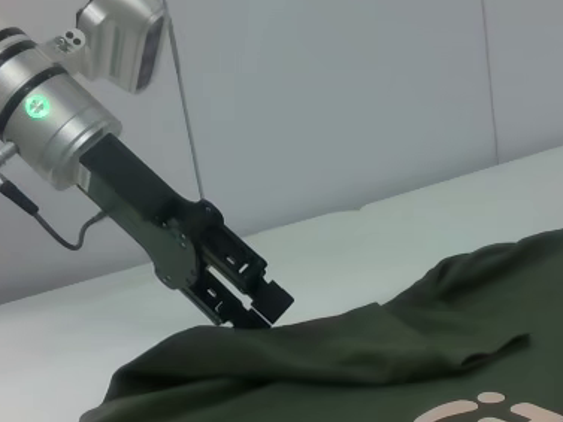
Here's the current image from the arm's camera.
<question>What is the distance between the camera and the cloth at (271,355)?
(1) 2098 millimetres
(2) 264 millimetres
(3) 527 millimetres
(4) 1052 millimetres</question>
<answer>3</answer>
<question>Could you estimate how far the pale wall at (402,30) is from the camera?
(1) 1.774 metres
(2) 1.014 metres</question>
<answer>2</answer>
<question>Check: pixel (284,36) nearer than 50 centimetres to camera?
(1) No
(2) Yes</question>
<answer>1</answer>
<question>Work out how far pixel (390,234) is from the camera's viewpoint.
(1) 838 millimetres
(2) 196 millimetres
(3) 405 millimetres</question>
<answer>1</answer>
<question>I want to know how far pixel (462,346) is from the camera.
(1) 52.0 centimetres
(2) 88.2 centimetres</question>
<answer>1</answer>
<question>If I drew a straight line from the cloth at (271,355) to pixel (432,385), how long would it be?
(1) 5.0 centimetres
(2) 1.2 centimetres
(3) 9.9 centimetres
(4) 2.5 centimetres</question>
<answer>3</answer>
